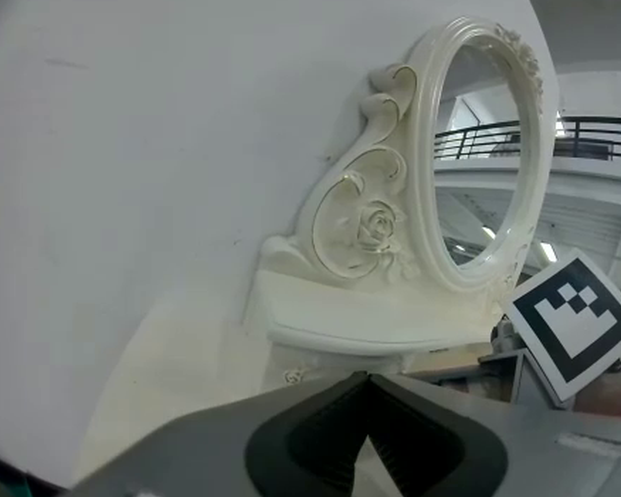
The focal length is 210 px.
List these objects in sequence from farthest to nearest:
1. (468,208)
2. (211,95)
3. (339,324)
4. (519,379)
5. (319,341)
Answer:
(468,208) > (211,95) > (339,324) > (319,341) > (519,379)

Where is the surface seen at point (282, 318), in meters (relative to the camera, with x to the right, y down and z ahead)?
(-0.021, 0.049, 0.150)

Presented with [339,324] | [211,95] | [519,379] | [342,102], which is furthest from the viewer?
[342,102]

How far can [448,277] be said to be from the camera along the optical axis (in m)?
0.337

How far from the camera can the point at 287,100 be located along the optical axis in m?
0.254

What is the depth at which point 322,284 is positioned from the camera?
0.282m

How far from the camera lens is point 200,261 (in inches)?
10.28

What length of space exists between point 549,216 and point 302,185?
4.536 m

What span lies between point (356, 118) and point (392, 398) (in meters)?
0.327

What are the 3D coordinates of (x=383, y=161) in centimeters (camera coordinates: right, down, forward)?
(9.1, -11.7, 26.2)

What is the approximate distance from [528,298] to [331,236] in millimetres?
220

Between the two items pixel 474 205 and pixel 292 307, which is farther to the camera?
pixel 474 205

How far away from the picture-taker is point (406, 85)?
0.244 meters

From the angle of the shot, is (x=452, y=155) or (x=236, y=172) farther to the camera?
(x=452, y=155)

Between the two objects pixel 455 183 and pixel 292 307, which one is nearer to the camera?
pixel 292 307

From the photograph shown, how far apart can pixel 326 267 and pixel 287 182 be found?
0.119m

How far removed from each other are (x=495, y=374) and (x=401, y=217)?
0.249m

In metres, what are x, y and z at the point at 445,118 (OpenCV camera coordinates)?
(2.650, -2.851, 3.586)

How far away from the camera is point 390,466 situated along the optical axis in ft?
0.222

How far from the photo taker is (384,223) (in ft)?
0.875

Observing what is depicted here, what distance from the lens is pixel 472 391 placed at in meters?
0.084

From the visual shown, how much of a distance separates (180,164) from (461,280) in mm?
490

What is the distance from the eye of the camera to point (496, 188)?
261.9 centimetres
